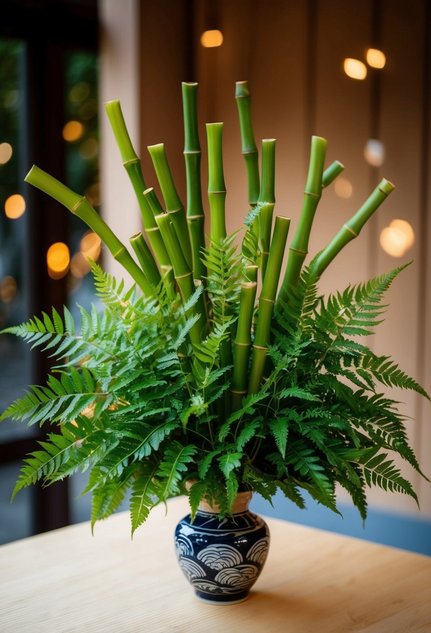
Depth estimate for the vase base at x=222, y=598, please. The camera is 135.5 cm from the vase base at x=222, y=598.
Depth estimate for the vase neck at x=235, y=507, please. The camera is 133.4 cm from the vase neck at x=235, y=507.
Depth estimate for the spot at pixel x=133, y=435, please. The camera is 123.9 cm from the spot at pixel x=133, y=435.
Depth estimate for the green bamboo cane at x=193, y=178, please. The camera is 136.5 cm from the green bamboo cane at x=193, y=178.
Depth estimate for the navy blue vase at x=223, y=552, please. The camera is 129.8 cm from the navy blue vase at x=223, y=552.
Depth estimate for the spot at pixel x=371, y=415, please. The camera is 131.8 cm from the spot at pixel x=371, y=415.
